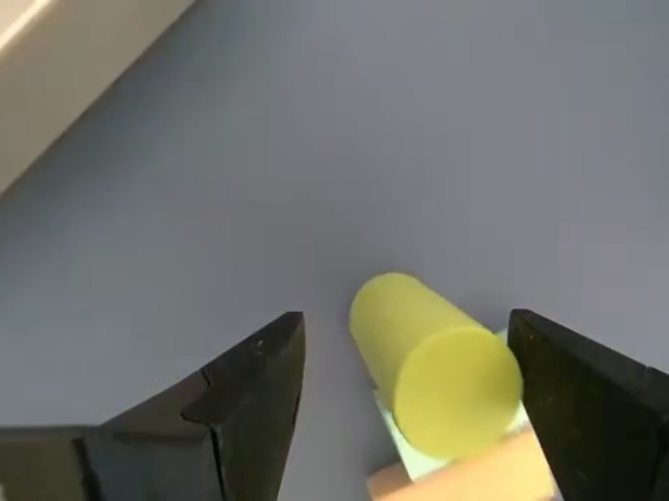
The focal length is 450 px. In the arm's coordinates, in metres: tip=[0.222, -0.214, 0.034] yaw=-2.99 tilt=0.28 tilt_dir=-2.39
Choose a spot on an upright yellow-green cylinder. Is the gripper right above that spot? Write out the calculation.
Upright yellow-green cylinder: at (442, 375)
Going straight down, the gripper lands at: (403, 333)
Offset right in the image ≈ 0.002 m
Offset up in the image ≈ -0.001 m
Image right, in the arm's axes = (cos(yaw), sin(yaw)) = (cos(-2.99), sin(-2.99)) = (-0.989, -0.151)
Image up, in the arm's axes = (-sin(yaw), cos(yaw)) = (0.151, -0.989)
Move = offset right · image right + offset up · image up = 0.002 · (-0.989, -0.151) + (-0.001) · (0.151, -0.989) = (-0.002, 0.001) m
Target = tip + move = (0.222, -0.214) + (-0.002, 0.001) = (0.220, -0.213) m
Length of the move = √((-0.002)² + 0.001²) = 0.002 m
Lined up (within 0.02 m)? 0.002 < 0.02, so yes
